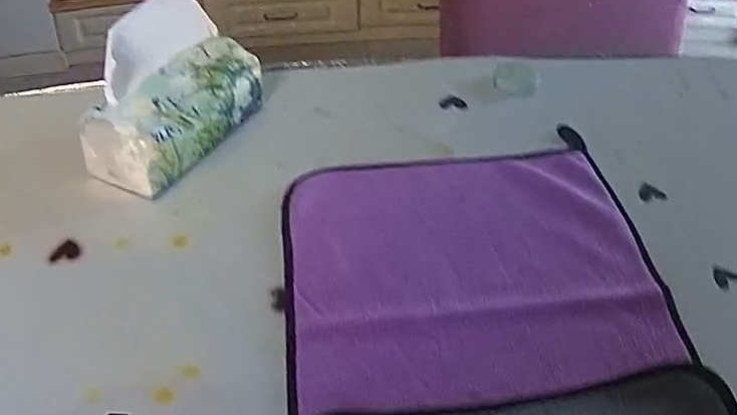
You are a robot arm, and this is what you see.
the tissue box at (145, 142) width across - 3.5 in
